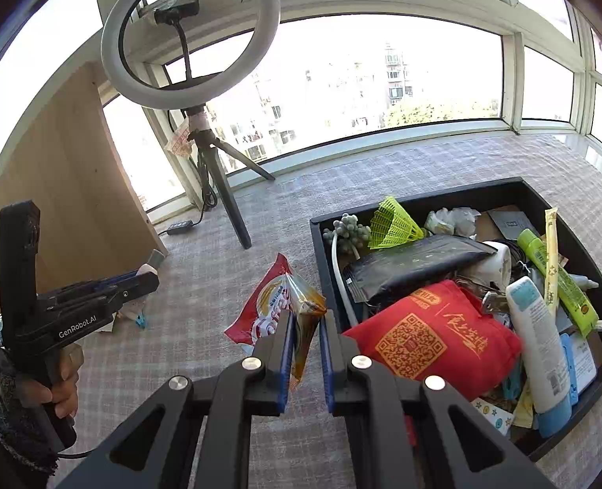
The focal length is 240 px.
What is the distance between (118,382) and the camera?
0.222 m

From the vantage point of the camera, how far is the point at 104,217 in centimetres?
32.5

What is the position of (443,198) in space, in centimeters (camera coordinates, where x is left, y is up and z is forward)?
(-18.0, 6.0, 26.5)

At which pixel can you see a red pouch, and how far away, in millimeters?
(432,334), 121 millimeters

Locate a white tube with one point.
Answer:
(536, 338)

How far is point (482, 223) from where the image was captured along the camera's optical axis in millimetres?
263

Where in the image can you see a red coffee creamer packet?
(278, 310)

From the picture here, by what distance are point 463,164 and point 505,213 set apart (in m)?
0.163

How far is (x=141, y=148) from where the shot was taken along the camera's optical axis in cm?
40.8

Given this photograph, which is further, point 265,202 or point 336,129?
point 336,129

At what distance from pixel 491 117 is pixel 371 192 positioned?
2.213 ft

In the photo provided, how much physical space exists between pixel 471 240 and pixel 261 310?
21.1cm

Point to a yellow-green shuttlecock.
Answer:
(394, 225)

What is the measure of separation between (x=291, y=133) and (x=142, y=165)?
1.178 ft

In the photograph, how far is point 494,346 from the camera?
0.107 metres

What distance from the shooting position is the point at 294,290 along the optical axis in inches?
5.01

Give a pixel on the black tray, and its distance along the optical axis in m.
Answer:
[319, 243], 0.253 m

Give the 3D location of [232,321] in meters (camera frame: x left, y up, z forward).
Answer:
(0.079, -0.087, 0.260)

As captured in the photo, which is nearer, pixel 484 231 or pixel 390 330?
pixel 390 330

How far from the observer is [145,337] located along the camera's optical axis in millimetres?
269

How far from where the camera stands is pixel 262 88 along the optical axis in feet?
1.522
